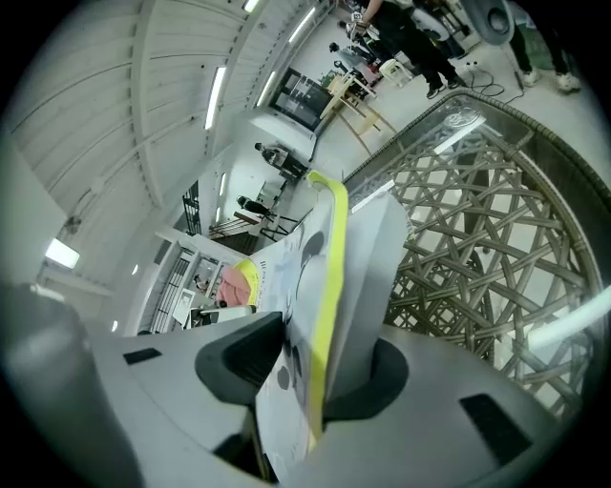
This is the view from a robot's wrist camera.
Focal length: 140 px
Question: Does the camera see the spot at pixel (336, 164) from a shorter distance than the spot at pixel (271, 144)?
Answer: Yes

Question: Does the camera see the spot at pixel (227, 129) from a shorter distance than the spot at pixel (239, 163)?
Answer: Yes

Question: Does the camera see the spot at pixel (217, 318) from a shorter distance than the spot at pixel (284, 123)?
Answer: Yes

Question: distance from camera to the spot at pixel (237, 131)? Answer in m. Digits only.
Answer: 3.69

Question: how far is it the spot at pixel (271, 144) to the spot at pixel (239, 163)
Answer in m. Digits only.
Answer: 1.47

